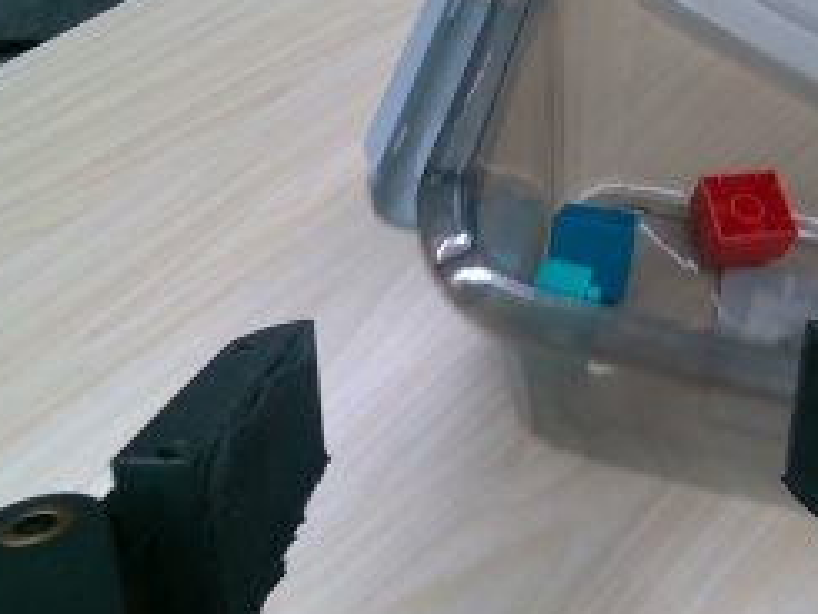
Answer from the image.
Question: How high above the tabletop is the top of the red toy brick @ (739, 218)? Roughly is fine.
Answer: 3 cm

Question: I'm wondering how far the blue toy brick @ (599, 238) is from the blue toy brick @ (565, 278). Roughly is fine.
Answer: 3 cm

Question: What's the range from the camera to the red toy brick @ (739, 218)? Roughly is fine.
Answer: 29 cm

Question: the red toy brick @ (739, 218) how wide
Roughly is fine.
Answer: 4 cm

